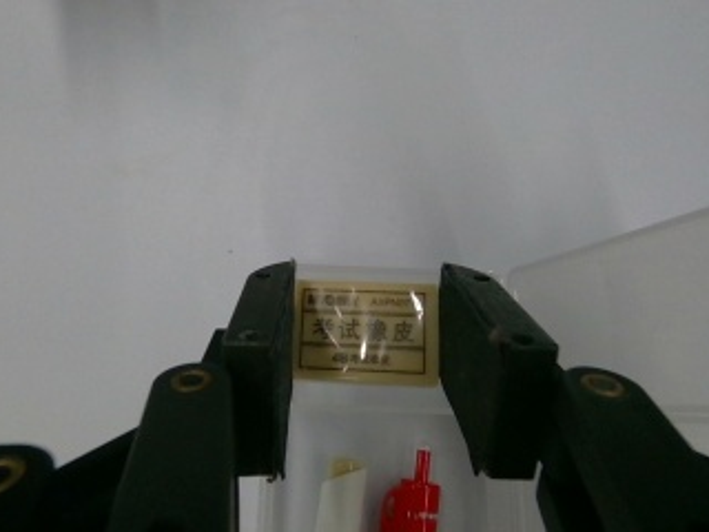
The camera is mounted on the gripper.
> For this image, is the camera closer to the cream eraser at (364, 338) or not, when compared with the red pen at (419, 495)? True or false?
True.
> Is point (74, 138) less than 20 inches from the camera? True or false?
True.
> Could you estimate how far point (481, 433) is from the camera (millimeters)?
79 millimeters.
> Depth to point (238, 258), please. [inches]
6.6 inches.
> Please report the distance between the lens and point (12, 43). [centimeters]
18.6 centimeters.
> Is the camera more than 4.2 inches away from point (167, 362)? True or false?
True.
